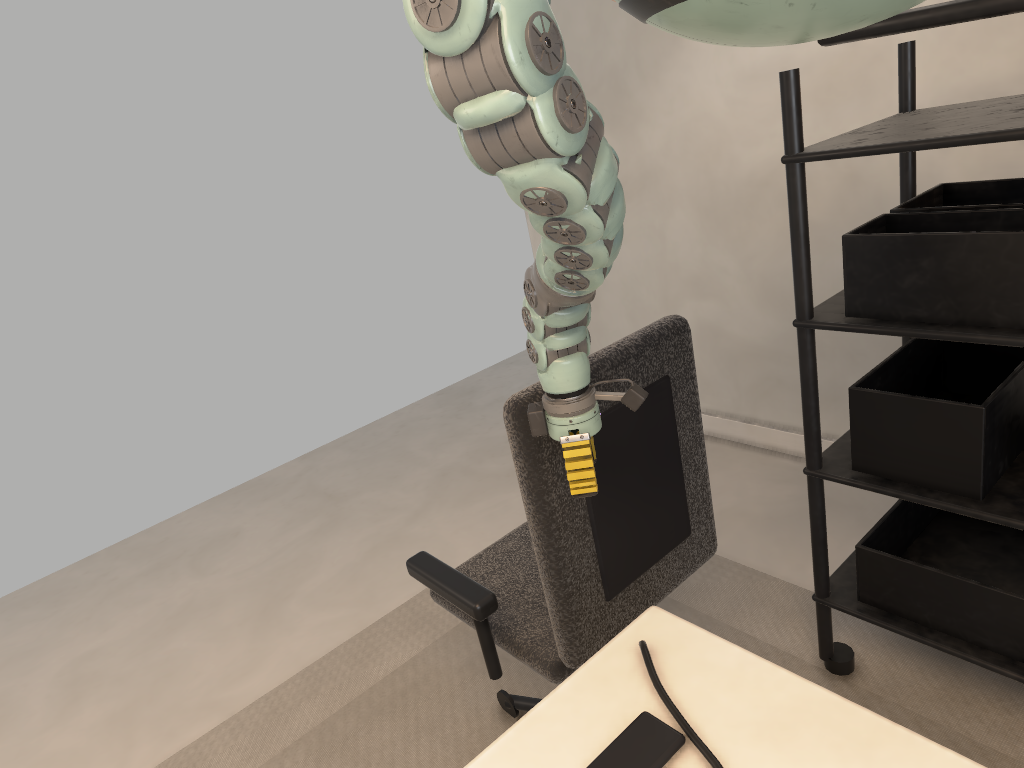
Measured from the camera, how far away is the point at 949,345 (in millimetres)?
1646

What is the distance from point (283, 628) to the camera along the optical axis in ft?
7.650

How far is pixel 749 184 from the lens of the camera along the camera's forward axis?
2403mm

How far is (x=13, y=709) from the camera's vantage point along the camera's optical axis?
2.232 metres

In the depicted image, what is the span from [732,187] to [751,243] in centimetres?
20.9

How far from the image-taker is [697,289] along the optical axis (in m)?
2.740

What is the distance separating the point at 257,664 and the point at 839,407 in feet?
7.006

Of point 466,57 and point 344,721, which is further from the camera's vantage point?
point 344,721

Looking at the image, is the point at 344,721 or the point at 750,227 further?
the point at 750,227

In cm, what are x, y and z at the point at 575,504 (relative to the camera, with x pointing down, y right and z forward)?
(18.8, 9.9, 108.7)

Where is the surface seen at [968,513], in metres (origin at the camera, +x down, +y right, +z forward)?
(0.237, 0.834, 1.271)

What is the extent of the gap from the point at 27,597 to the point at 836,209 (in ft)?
11.285

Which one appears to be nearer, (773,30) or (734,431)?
(773,30)

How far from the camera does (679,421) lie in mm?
1227

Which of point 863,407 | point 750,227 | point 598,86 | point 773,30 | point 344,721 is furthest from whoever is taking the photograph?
point 598,86

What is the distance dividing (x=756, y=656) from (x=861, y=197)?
1.757 meters

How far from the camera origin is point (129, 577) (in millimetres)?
2872

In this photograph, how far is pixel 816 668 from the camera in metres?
1.706

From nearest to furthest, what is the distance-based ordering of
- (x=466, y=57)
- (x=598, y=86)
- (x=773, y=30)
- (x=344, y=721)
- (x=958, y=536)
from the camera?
(x=773, y=30) < (x=466, y=57) < (x=958, y=536) < (x=344, y=721) < (x=598, y=86)

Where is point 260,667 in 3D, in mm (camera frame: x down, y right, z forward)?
(884, -784, 2170)

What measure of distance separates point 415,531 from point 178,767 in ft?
3.658

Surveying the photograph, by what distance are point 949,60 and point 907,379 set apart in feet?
3.044

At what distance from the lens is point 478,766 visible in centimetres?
78.3
